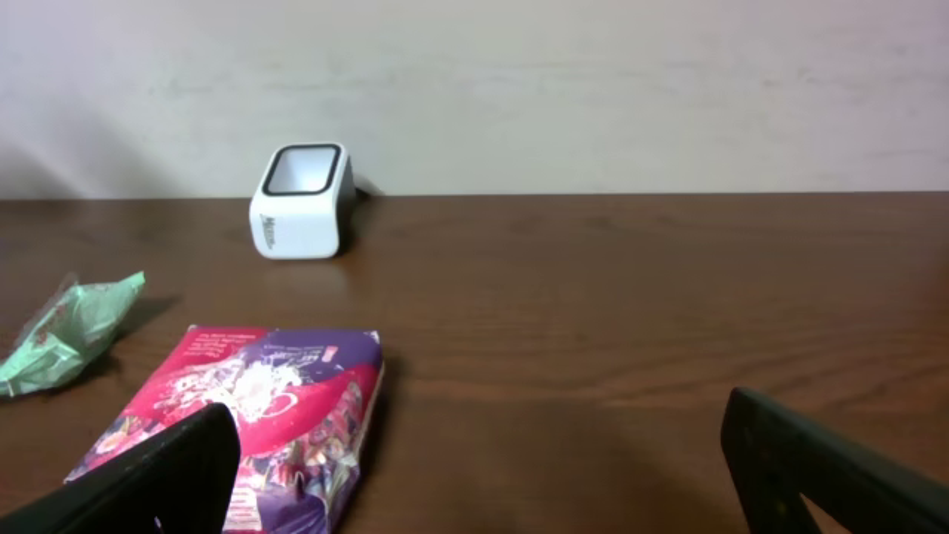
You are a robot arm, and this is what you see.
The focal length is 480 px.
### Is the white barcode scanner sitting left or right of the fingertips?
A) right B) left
B) left

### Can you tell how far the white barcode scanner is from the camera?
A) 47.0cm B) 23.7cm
A) 47.0cm

